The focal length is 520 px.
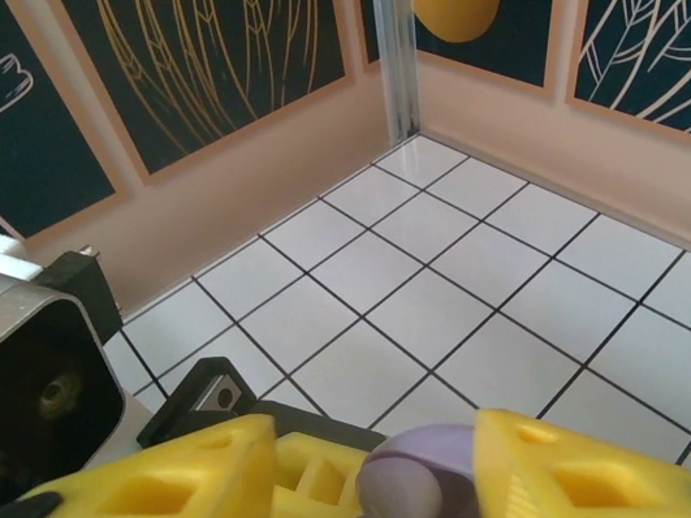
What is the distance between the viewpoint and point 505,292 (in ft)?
1.782

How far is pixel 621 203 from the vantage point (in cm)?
61.2

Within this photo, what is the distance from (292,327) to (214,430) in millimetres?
478

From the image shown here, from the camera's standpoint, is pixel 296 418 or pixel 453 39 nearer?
pixel 296 418

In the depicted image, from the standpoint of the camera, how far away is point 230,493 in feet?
0.225

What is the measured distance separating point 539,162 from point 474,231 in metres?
0.158

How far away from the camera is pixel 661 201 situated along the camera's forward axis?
1.880ft

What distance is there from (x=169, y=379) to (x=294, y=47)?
17.04 inches

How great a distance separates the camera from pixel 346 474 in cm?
13.3

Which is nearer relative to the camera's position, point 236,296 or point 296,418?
point 296,418

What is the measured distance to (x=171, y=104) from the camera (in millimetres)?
596

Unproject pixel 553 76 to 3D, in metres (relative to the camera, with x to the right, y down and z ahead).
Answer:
(0.248, -0.217, 0.596)

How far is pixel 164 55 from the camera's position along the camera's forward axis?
56.6cm

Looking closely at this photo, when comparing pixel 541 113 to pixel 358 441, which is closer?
pixel 358 441

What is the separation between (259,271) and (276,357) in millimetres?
133

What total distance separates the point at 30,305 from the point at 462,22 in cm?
68.0

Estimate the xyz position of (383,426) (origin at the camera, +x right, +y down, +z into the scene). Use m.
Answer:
(0.034, 0.149, 0.459)

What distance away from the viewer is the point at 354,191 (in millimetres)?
712

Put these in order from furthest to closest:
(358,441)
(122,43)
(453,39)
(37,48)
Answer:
(453,39)
(122,43)
(37,48)
(358,441)

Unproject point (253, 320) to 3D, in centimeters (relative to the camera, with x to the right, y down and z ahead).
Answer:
(-10.2, 6.8, 57.4)

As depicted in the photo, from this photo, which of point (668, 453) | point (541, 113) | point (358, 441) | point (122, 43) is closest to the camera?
point (358, 441)

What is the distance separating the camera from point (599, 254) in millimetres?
559

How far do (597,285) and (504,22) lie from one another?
0.332m
